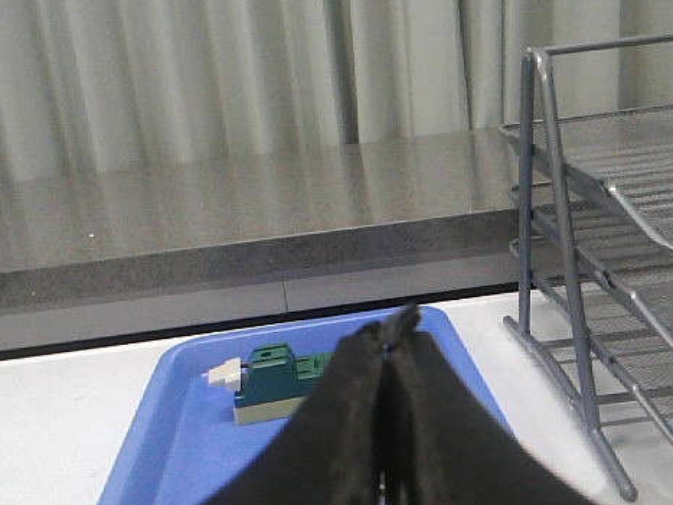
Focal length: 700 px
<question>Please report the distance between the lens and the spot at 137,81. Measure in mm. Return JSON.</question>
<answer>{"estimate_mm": 1318}</answer>
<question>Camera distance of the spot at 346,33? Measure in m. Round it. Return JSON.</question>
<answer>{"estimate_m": 1.28}</answer>
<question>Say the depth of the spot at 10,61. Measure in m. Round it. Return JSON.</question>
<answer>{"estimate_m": 1.28}</answer>
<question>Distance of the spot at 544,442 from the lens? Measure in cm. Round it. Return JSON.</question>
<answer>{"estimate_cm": 50}</answer>
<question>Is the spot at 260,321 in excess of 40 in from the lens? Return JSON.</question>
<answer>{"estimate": false}</answer>
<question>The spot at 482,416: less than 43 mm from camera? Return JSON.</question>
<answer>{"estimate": false}</answer>
